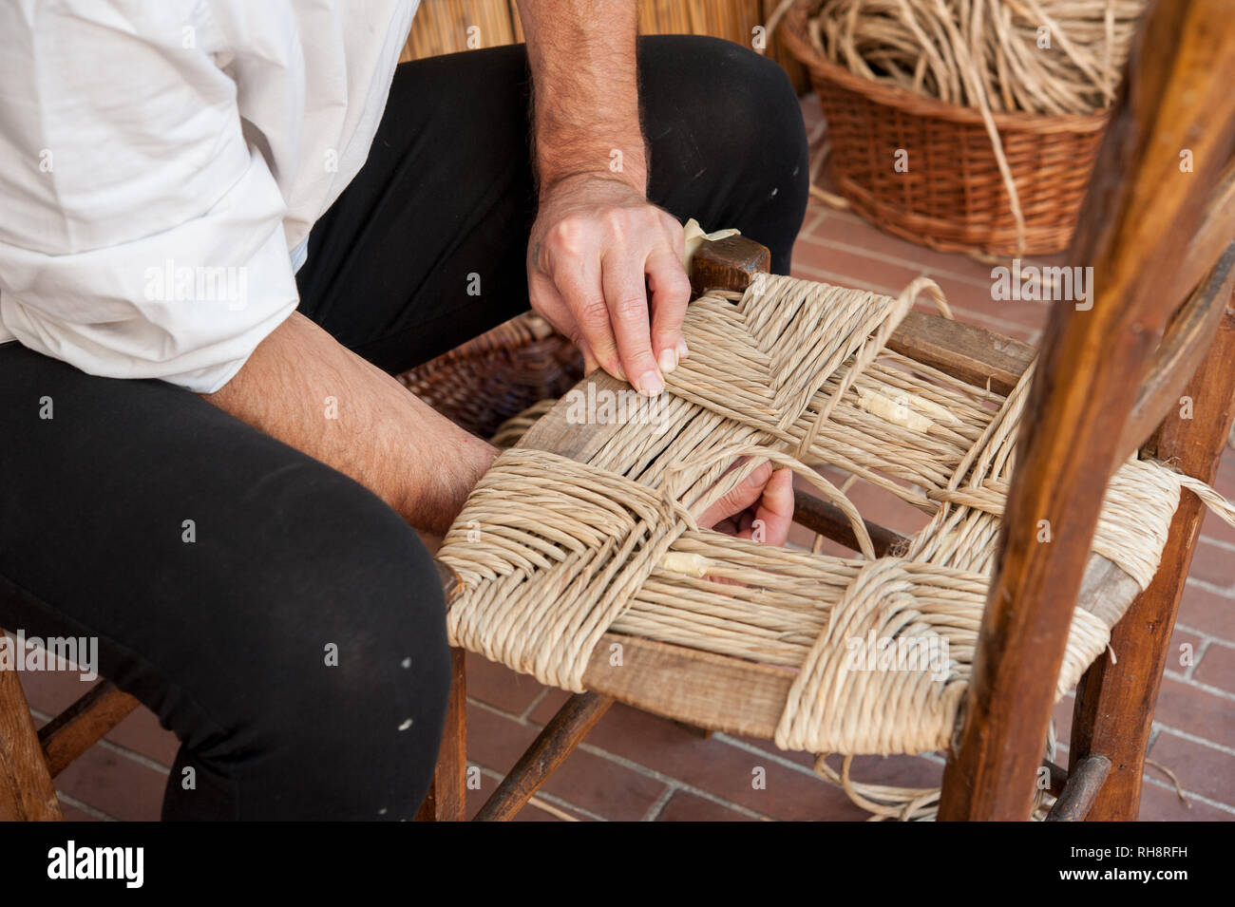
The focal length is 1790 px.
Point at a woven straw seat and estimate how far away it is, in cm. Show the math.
Pixel: (766, 595)
Edge pixels: (445, 539), (1229, 508)
Span in pixels = √((1229 − 445)² + (539 − 508)²) = 785 px
True span ≈ 47.0 cm
Distance = focal length × true span ÷ span in pixels = 1790 × 47.0 ÷ 785 = 107.2 cm
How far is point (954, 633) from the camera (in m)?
1.00
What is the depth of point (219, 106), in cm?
100.4
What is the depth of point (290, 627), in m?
0.96
